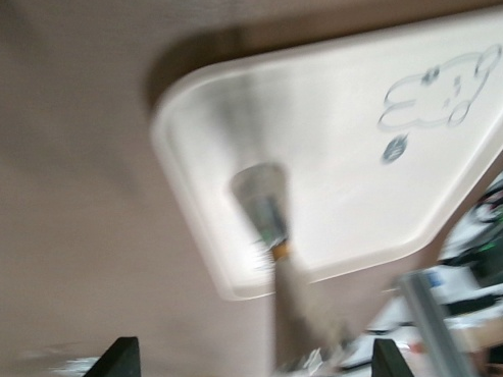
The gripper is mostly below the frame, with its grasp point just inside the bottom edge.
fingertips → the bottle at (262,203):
99mm
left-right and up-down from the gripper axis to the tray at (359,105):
52mm right, 115mm up
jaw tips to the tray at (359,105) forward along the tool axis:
57mm
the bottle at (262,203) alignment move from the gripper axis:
1mm left, 61mm up
